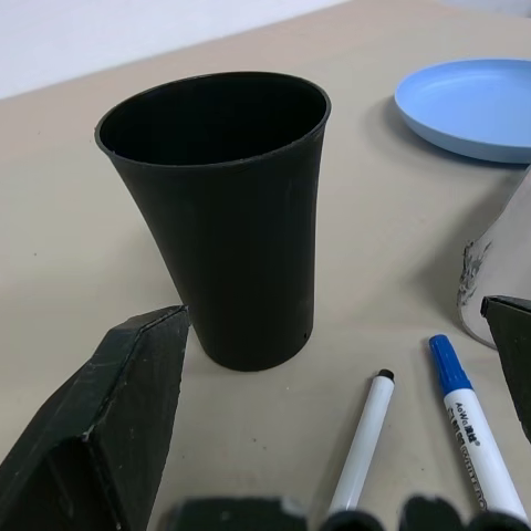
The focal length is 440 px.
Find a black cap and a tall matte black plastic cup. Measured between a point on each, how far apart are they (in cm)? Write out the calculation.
Black cap: pixel (386, 374), depth ≈ 18.7 cm
Tall matte black plastic cup: pixel (222, 211), depth ≈ 14.2 cm
Difference across the image ≈ 9.0 cm
Depth difference = 18.7 - 14.2 = 4.5 cm
Total distance = √(difference across the image² + depth difference²) = √(9.0² + 4.5²) = 10.1 cm
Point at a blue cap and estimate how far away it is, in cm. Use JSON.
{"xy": [449, 364], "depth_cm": 19.0}
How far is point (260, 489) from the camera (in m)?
0.16
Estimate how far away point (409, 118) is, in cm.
35.3
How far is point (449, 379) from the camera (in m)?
0.18
